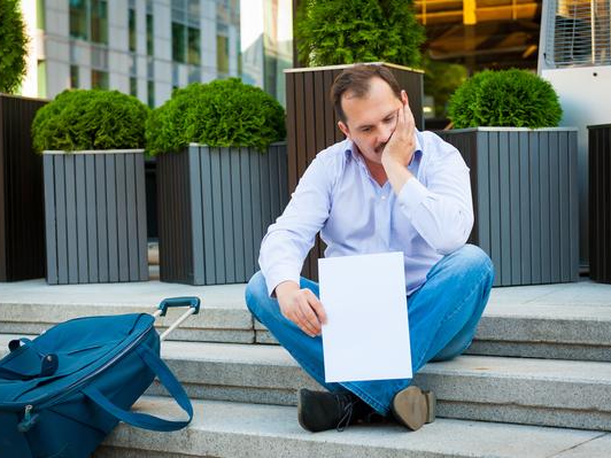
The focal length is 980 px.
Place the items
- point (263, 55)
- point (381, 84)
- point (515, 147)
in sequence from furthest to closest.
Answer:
point (263, 55), point (515, 147), point (381, 84)

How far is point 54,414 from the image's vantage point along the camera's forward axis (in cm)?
286

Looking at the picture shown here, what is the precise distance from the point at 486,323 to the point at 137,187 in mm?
2779

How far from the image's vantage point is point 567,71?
5.26 m

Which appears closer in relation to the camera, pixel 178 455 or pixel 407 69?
pixel 178 455

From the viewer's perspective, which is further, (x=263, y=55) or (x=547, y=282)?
(x=263, y=55)

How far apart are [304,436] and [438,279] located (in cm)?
62

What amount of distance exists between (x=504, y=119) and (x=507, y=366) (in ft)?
5.92

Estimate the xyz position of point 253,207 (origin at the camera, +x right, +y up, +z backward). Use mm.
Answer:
(-281, 117, -5267)

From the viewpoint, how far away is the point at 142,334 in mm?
3066

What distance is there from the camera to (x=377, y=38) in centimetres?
474

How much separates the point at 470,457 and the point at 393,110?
101cm

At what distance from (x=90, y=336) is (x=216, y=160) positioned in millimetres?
2114

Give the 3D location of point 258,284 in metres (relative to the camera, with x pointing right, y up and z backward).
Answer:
(-0.15, -0.17, -3.06)

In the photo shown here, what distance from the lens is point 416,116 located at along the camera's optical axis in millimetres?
4852

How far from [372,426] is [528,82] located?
7.73 feet

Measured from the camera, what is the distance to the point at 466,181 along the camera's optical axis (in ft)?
9.73

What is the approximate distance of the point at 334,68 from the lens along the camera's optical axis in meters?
4.75

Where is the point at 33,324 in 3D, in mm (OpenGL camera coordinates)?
(-1234, -433, -4453)

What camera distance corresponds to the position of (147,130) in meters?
5.51

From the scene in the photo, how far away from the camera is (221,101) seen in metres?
5.16

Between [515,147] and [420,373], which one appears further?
[515,147]

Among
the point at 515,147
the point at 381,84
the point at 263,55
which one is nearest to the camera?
the point at 381,84
